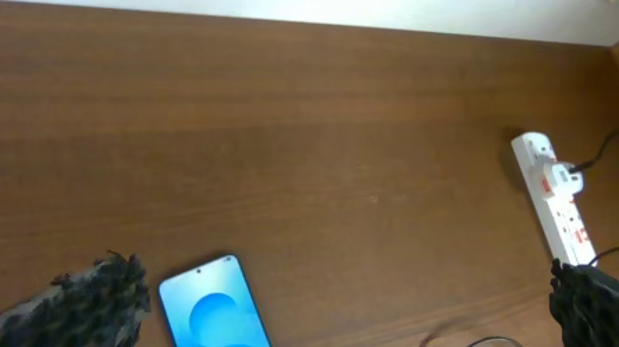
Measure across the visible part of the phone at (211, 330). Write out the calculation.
True size ≈ 7.3 cm
Edges: (174, 344), (257, 313)
Size in the image = sqrt((257 - 174)^2 + (344 - 313)^2) = 89 px
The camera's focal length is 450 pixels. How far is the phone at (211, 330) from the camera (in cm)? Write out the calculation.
Distance = focal length * true size / size in the image = 450 * 7.3 / 89 = 36.9 cm
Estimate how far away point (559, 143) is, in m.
0.744
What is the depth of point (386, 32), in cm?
66.9
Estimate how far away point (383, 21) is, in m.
0.658
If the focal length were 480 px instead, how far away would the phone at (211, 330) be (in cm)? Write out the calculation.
Distance = focal length * true size / size in the image = 480 * 7.3 / 89 = 39.4 cm
